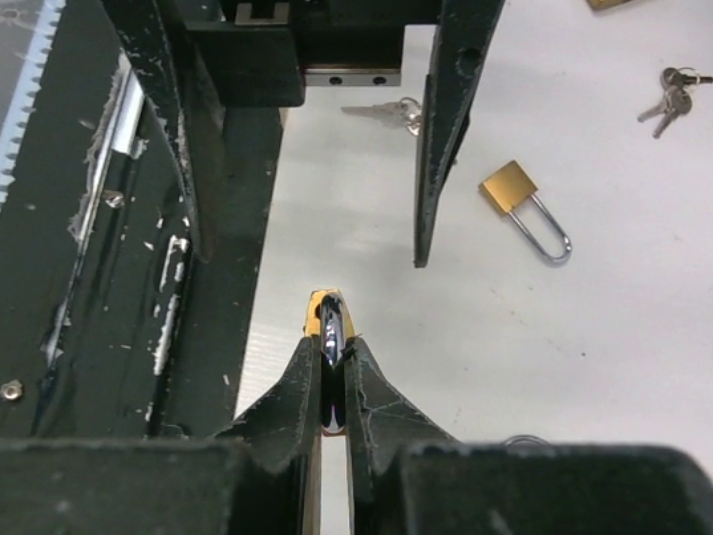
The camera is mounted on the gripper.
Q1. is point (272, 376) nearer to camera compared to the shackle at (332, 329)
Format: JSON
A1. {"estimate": false}

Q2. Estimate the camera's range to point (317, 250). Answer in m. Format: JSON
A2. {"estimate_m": 0.325}

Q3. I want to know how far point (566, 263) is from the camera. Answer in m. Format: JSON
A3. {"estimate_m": 0.343}

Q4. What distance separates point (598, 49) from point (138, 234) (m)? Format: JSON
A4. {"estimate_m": 0.351}

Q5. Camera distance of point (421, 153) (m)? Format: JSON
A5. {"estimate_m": 0.200}

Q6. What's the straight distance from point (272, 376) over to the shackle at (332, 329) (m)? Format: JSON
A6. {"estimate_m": 0.171}

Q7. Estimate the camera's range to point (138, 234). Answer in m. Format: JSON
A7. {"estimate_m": 0.312}

